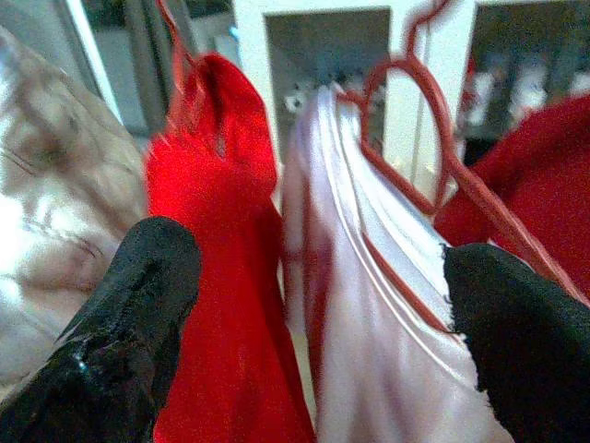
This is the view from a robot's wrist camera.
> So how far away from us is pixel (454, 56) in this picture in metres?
Roughly 0.629 meters.
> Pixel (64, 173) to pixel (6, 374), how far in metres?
Around 0.156 meters, point to point.
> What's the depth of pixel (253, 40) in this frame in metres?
I'd say 0.769 meters.
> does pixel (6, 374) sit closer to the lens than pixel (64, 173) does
Yep.
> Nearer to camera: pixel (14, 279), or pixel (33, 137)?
It looks like pixel (14, 279) is nearer.
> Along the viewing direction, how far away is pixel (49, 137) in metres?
0.312 meters or so.
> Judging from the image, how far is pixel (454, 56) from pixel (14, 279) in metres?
approx 0.680 meters
